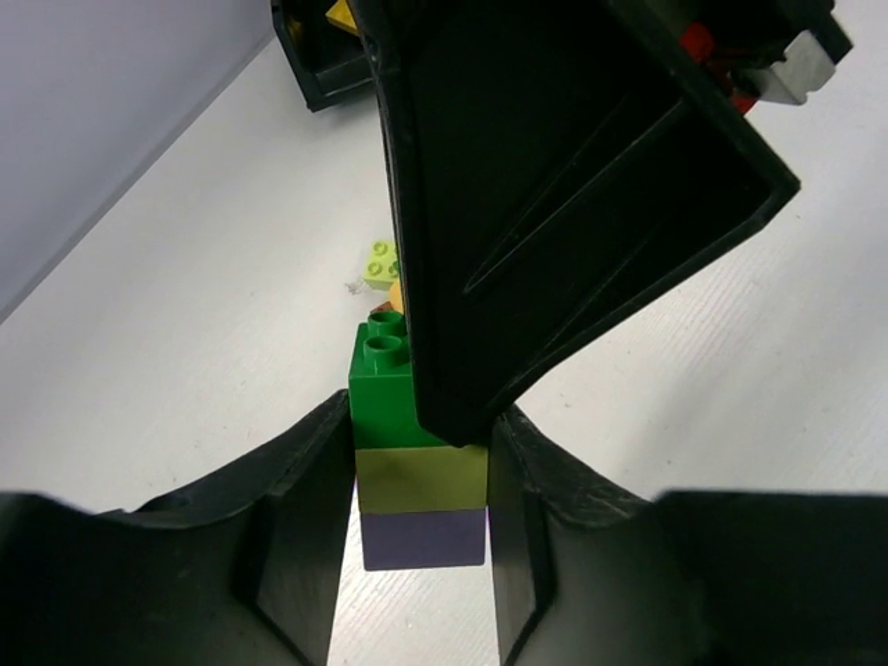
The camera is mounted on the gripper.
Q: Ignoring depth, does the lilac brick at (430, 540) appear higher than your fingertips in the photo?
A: no
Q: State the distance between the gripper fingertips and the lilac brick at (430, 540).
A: about 3.6 centimetres
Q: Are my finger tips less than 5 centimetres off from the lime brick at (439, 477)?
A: yes
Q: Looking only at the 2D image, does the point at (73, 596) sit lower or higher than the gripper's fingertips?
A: lower
